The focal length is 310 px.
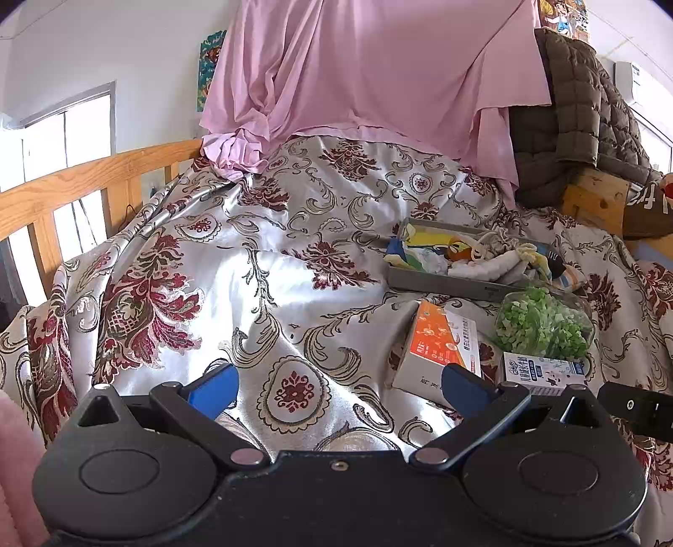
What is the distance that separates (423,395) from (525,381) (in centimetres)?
12.0

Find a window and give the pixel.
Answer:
(67, 139)

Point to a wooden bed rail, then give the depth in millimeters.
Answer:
[84,177], 366 millimeters

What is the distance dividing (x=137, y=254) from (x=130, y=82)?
138.4 centimetres

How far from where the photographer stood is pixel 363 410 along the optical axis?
262mm

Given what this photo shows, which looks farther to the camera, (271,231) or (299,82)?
(299,82)

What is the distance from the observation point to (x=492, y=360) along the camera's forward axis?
1.169 feet

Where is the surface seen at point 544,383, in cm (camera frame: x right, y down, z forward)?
(22.7, 10.3, 28.7)

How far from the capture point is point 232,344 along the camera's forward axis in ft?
1.025

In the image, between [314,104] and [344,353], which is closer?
[344,353]

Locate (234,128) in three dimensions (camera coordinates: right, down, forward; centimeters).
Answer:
(-40.4, -62.0, 103.9)

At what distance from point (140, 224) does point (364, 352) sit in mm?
399

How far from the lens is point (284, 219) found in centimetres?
65.4

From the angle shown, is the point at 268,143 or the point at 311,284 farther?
the point at 268,143

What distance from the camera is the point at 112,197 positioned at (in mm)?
460

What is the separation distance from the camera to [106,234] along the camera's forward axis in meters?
0.473

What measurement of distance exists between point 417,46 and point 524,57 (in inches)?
17.26

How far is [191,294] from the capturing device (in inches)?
11.66

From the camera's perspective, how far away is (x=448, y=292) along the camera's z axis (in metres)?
0.485
